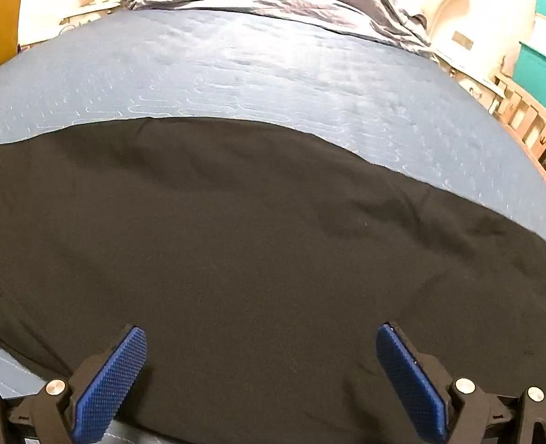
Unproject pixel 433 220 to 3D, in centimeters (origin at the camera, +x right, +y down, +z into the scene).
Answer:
(12.4, -0.4, 19.6)

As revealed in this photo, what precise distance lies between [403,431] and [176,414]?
0.115 m

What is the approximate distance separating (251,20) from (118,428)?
3.590 feet

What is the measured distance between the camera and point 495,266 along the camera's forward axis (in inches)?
6.95

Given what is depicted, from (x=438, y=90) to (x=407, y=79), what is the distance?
115mm

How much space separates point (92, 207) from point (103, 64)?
1.318ft

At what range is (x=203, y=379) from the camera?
0.377 ft

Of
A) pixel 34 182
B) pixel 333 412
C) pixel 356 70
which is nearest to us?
pixel 333 412

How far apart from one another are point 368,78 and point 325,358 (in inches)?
21.76

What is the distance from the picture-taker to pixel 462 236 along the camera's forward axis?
19.0 centimetres

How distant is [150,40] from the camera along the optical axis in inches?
20.38

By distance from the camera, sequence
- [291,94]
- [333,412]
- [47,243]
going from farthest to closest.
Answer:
[291,94] → [47,243] → [333,412]

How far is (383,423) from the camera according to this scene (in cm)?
10.9

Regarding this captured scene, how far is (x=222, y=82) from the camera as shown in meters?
0.360

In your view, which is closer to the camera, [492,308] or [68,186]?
[492,308]

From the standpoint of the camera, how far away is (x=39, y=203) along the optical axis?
0.166 m

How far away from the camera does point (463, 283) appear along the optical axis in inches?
6.50

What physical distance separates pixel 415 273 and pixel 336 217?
64mm

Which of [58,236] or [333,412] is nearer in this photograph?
[333,412]

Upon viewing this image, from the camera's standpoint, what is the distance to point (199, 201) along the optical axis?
186 millimetres

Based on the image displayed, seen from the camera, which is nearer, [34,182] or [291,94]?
[34,182]

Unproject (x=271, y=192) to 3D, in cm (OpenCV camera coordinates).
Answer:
(-0.1, -2.0, 19.4)

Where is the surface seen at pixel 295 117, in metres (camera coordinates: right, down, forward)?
(0.027, -0.121, 0.315)
